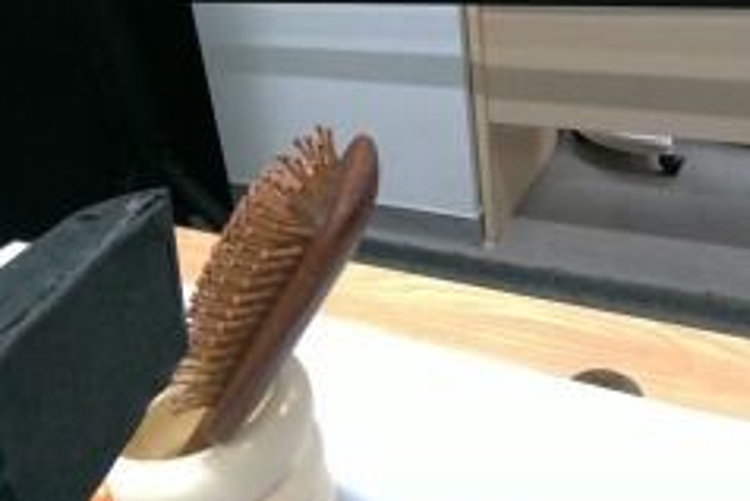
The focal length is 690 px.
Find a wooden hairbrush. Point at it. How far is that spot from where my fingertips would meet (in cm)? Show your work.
Where the fingertips would meet: at (493, 222), depth ~ 11.2 cm
Wooden hairbrush: at (291, 237), depth ~ 22.9 cm
Forward = object depth - fingertip depth = 22.9 - 11.2 = 11.7 cm
Right of the fingertips ~ -5.8 cm
Down from the fingertips ~ 1.4 cm
Distance = sqrt(forward**2 + right**2 + down**2) = sqrt(11.7**2 + (-5.8)**2 + 1.4**2) = 13.1 cm
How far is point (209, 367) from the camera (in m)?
0.250
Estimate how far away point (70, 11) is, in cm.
151.0
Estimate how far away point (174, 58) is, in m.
1.514
